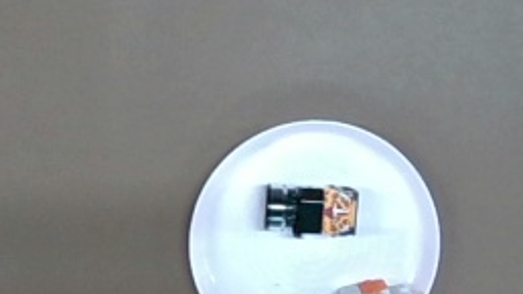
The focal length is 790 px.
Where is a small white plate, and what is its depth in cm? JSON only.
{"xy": [260, 292], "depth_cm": 60.2}
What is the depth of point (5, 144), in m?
0.593
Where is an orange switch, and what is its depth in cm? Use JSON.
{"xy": [313, 209], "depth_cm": 56.5}
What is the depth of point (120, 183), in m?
0.595
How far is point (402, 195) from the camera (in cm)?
58.2
